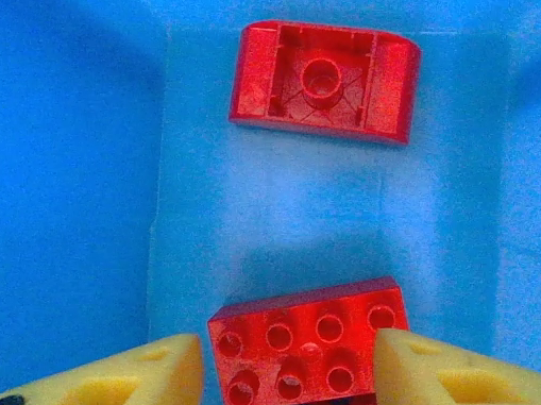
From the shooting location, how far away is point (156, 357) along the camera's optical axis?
0.262 feet

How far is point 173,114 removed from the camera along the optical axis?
0.521ft

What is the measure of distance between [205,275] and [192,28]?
9.3cm

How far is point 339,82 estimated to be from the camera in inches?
4.92

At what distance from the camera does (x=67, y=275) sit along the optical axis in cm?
11.3

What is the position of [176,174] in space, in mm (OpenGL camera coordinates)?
(-36, 11, -159)

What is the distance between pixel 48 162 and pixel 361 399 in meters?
0.118

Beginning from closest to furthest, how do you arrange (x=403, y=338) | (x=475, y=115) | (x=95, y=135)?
(x=403, y=338) < (x=95, y=135) < (x=475, y=115)

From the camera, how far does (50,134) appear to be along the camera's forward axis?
0.102 meters

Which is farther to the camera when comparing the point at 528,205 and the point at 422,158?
the point at 422,158

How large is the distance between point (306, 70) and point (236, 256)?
7.2cm

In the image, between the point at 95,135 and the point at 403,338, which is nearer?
the point at 403,338

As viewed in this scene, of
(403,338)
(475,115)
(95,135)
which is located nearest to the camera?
(403,338)

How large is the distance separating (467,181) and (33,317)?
13.6 cm

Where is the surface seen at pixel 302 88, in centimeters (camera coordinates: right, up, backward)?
(1.0, 3.6, -13.0)

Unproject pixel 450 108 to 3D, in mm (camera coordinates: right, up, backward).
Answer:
(63, 33, -142)

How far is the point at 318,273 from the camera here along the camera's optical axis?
0.151 metres

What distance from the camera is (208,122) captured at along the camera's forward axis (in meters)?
0.157

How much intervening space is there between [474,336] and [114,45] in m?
0.152

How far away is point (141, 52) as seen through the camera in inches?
5.54

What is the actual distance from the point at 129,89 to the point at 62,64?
0.032 meters

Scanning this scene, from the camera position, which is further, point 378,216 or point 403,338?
point 378,216

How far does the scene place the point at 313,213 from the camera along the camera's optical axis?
0.495 feet
